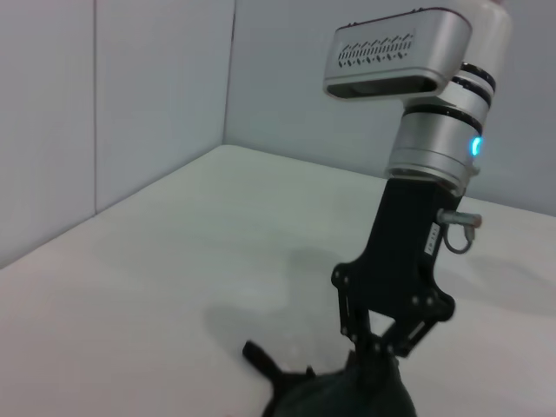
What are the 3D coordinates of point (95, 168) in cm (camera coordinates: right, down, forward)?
(-20.8, -5.1, 62.9)

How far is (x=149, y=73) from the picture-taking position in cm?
68.5

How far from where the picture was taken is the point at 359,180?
0.893 metres

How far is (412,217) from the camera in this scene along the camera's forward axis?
359 millimetres

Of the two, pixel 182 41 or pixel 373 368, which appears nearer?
pixel 373 368

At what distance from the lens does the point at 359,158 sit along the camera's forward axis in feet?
3.032

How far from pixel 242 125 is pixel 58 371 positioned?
0.630 meters

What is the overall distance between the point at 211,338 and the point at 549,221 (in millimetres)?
619

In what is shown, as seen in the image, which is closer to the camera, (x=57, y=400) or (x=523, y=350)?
(x=57, y=400)

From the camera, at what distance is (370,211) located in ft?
2.553

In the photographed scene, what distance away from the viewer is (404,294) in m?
0.351

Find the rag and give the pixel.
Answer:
(347, 400)

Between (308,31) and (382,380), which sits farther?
(308,31)

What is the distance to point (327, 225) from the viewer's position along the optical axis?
0.714 m

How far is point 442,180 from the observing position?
0.354 meters

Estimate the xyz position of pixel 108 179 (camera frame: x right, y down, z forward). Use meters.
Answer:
(-0.203, -0.039, 0.658)

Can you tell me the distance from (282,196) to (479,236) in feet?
0.931

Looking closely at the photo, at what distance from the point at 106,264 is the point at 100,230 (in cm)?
7.7
